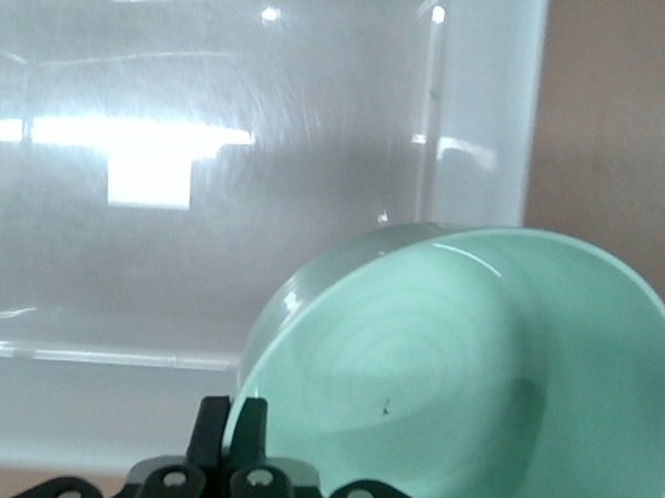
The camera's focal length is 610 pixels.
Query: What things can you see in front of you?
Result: I can see a mint-green bowl or cup, a clear plastic bin, a brown surface and my black gripper fingers.
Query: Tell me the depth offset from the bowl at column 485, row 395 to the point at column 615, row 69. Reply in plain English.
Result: I'd say 13.0 centimetres.
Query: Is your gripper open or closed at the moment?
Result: It looks closed, with its fingers pinched together on a rim.
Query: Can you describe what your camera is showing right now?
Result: I see a mint-green, round container with its open top facing me, held at its rim by black gripper fingers at the bottom of the view. Behind it is a clear or whitish plastic bin with bright light reflecting off it. A plain brown surface shows along the right side and in the bottom left corner.
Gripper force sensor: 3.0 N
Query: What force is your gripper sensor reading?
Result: My gripper force sensor reads 3.0 N.
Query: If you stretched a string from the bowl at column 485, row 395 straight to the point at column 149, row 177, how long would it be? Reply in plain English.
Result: They're about 20.7 centimetres apart.
